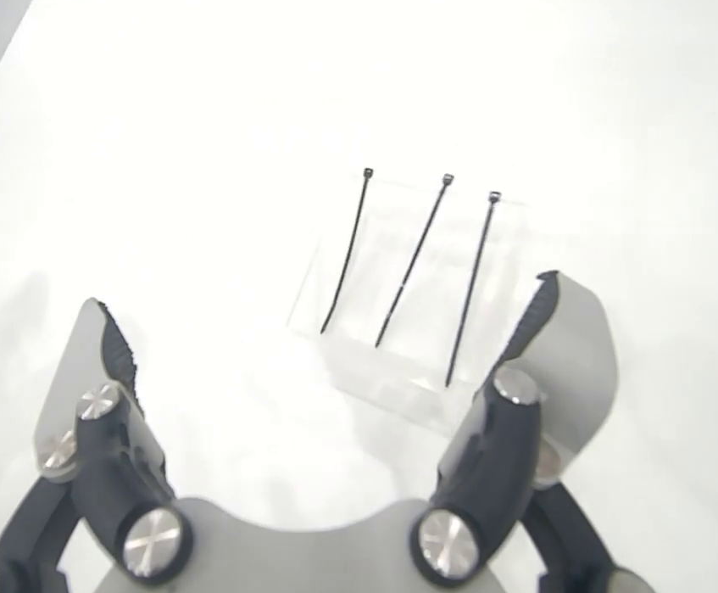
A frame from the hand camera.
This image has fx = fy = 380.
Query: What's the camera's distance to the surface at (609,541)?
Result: 17.6 cm
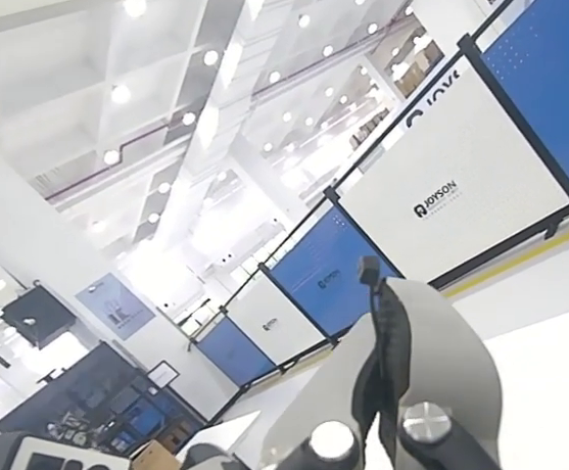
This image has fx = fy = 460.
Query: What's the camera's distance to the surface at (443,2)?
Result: 548.3 cm
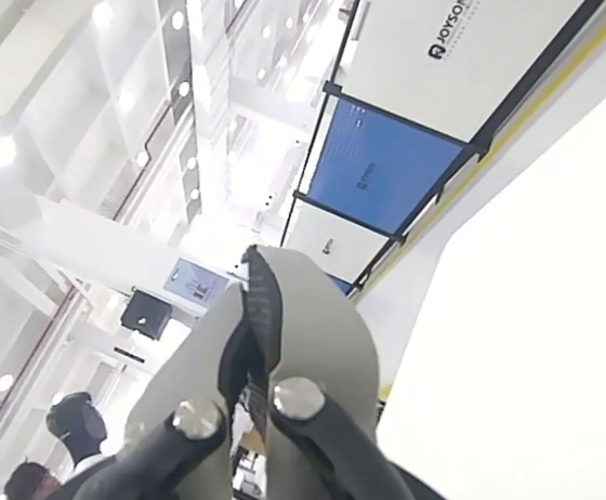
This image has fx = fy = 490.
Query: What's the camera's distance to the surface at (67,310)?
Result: 480.0 cm
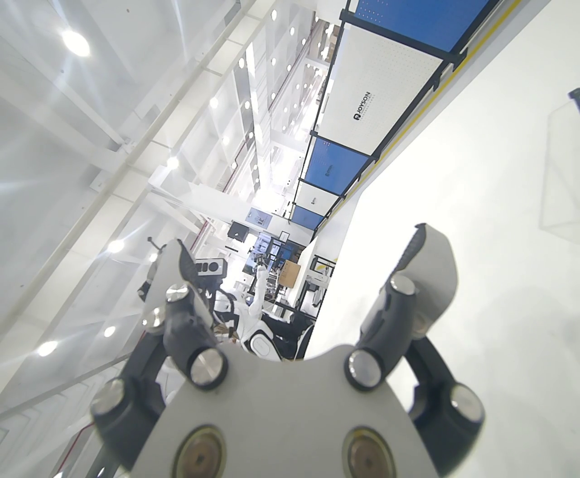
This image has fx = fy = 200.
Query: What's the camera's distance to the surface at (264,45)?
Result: 417.3 cm
